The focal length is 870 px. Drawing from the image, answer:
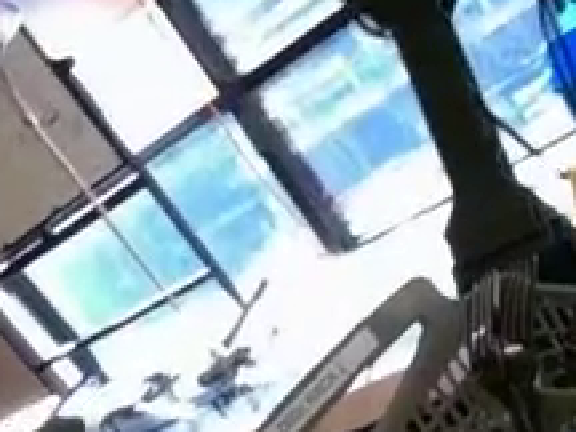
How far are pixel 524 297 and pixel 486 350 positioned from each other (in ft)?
0.116

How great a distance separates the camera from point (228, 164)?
11.233ft

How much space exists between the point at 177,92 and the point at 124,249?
70.4 cm

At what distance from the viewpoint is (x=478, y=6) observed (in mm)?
3015

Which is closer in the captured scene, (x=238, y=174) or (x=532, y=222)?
(x=532, y=222)

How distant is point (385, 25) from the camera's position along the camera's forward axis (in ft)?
2.263

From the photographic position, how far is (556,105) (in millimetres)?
3065

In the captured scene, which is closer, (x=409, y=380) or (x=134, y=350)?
(x=409, y=380)

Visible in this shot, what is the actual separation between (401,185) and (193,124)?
830 mm

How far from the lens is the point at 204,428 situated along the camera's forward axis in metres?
3.011

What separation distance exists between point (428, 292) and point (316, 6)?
2836 millimetres

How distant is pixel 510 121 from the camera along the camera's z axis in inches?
123.16

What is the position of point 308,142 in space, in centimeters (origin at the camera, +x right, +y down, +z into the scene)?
(7.2, -27.2, 336.2)

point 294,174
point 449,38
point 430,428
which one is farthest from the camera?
point 294,174

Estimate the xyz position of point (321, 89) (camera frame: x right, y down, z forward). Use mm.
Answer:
(119, -461, 3288)

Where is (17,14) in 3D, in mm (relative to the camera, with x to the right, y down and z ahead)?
(-985, -724, 3182)

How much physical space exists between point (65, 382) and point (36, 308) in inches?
14.93

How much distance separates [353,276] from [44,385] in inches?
61.28

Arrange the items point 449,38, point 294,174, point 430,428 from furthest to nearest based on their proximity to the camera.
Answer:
point 294,174 → point 449,38 → point 430,428

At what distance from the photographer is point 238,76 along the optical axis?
10.812ft

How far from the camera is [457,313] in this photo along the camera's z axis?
48.1 cm

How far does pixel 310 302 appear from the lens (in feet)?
11.034
